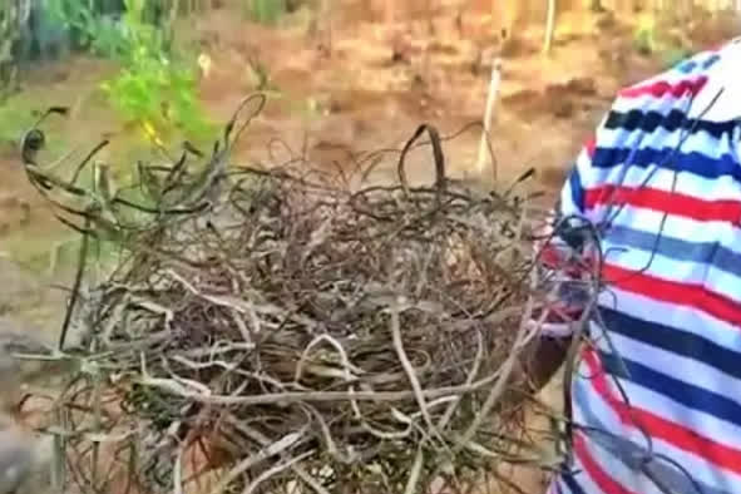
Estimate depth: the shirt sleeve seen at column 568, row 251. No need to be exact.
8 feet
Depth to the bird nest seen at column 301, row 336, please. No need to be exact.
7 feet
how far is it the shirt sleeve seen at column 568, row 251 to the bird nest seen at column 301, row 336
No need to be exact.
1 foot
